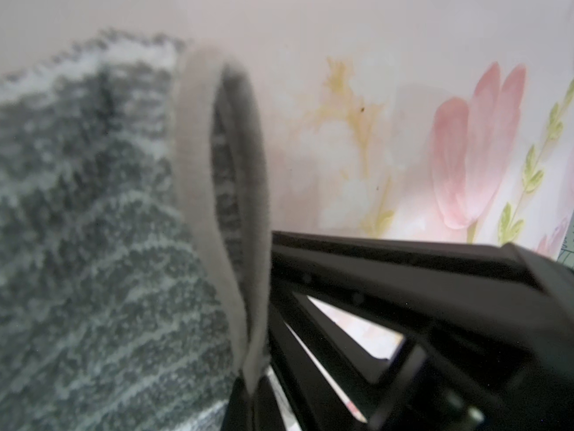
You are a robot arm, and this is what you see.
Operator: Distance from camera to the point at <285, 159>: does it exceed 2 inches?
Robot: yep
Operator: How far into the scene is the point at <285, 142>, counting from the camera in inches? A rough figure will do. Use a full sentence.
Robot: The point at <285, 142> sits 4 inches from the camera.
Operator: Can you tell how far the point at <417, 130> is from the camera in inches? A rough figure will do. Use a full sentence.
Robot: The camera depth at the point at <417, 130> is 6 inches.
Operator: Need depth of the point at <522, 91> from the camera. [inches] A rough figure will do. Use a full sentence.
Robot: The point at <522, 91> sits 9 inches from the camera.
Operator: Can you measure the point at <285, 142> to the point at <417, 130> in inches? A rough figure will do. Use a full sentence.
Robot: A string stretched from the point at <285, 142> to the point at <417, 130> would measure 3 inches.
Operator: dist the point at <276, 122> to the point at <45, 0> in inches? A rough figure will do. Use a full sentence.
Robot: Taking depth into account, the point at <276, 122> and the point at <45, 0> are 3 inches apart.
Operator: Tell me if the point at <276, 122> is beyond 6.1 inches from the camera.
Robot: nope
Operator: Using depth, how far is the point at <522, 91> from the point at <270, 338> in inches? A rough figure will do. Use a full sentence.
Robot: As the crow flies, the point at <522, 91> to the point at <270, 338> is 9 inches.
